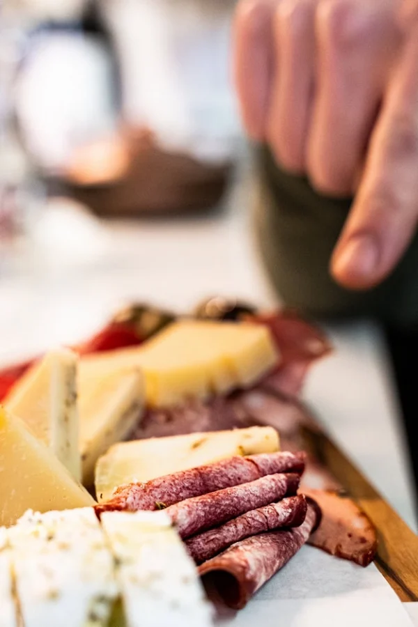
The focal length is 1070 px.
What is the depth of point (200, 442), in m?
0.412
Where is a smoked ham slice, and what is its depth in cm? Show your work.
Location: (343, 528)
Opposite edges: (304, 487), (369, 563)
Apparent span = √((369 - 304)² + (563 - 487)²) = 100 px
Physical span ≈ 3.7 cm
Depth = focal length × physical span / apparent span = 1070 × 3.7 / 100 = 39.6 cm
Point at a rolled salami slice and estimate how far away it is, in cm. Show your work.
Location: (202, 480)
Opposite edges: (95, 509), (304, 455)
Apparent span = √((304 - 95)² + (509 - 455)²) = 216 px
Physical span ≈ 7.5 cm
Depth = focal length × physical span / apparent span = 1070 × 7.5 / 216 = 37.2 cm
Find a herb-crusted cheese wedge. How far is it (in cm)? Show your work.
Location: (176, 455)
Opposite edges: (95, 472), (276, 433)
Apparent span = √((276 - 95)² + (472 - 433)²) = 185 px
Physical span ≈ 7.0 cm
Depth = focal length × physical span / apparent span = 1070 × 7.0 / 185 = 40.5 cm
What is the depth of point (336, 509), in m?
0.409
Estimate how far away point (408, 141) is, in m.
0.459
